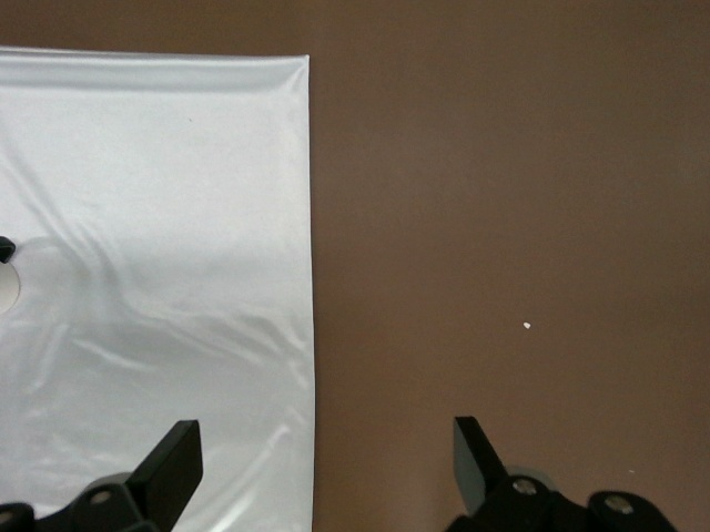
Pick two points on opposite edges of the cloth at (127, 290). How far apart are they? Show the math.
True span ≈ 37.2 cm
Edges: (21, 290), (311, 290)
Span in the image = 311 - 21 = 290 px
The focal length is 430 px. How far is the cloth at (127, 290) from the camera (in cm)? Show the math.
Distance = focal length · true span / span in the image = 430 · 37.2 / 290 = 55.2 cm
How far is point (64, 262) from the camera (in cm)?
54.7
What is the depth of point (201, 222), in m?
0.56
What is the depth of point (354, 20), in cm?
53.4
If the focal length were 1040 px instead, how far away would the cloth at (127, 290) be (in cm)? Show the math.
Distance = focal length · true span / span in the image = 1040 · 37.2 / 290 = 133.4 cm
